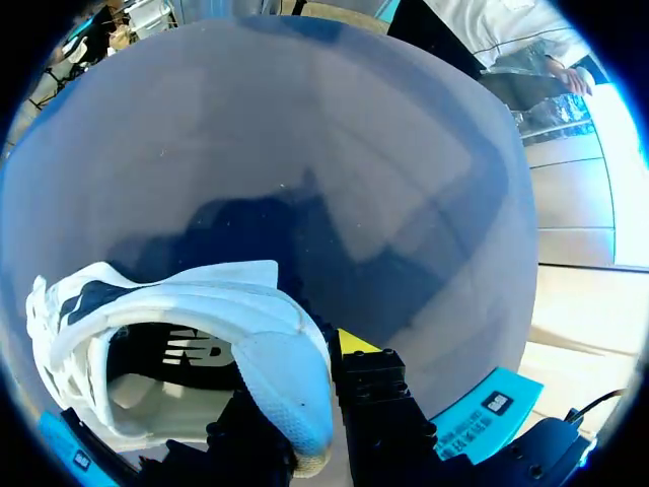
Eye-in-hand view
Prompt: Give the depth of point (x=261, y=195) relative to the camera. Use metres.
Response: 0.165

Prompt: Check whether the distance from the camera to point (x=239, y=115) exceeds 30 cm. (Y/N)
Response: N

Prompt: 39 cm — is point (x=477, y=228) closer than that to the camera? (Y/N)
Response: Y

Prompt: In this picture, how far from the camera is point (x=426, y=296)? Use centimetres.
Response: 21.7

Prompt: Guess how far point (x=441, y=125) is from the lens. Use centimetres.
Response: 22.7

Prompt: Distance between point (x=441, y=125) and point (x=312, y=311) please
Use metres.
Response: 0.288

